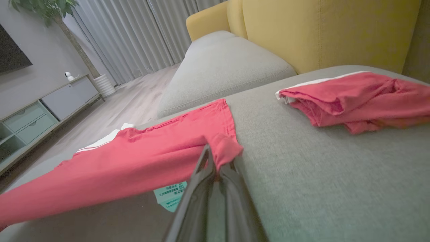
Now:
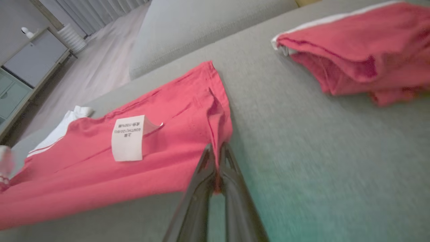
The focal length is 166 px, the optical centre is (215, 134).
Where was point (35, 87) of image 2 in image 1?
[61, 120]
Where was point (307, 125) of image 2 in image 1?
[302, 146]
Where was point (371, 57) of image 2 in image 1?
[337, 98]
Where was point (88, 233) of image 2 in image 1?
[118, 223]
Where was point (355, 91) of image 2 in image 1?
[333, 122]
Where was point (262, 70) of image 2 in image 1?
[269, 112]
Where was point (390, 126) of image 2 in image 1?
[362, 147]
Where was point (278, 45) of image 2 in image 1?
[280, 96]
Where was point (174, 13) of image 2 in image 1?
[200, 74]
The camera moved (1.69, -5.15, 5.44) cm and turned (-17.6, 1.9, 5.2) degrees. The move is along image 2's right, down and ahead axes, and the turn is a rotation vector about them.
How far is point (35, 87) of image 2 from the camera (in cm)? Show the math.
Same point in image 1: (61, 120)
Lens distortion: too large to triangulate
Depth ≈ 175.2 cm
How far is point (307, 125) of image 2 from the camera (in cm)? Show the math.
Same point in image 1: (302, 146)
Lens distortion: small
With the camera's turn undone = (302, 146) rotated by (17.6, -1.9, -5.2) degrees = (296, 87)
Disparity in y = 87 - 125 = -38 px
Pixels from centre = 87 - 134 = -47 px
Depth = (focal length · move down - pixels from centre · move ahead) / disparity = (166 · (-5.15) - (-47) · 5.44) / (-38) = (-854.9 - (-255.68)) / (-38) = -599.22 / (-38) = 15.8 cm
